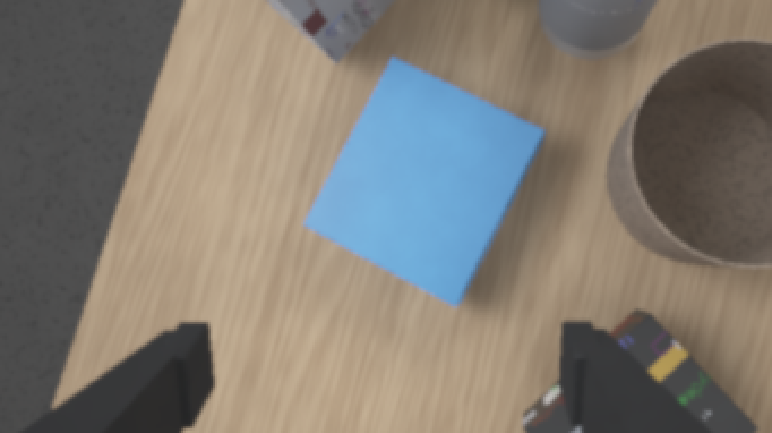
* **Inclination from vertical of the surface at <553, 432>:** 90 degrees
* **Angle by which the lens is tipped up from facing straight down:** 11 degrees
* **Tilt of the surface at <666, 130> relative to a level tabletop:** 0 degrees
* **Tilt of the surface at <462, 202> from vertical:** 90 degrees
